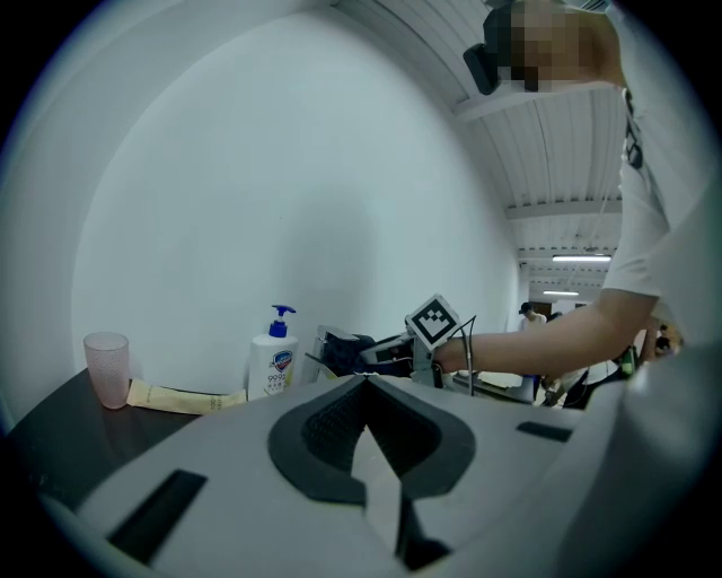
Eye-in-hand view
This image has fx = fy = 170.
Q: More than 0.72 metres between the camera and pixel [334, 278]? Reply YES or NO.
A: NO.
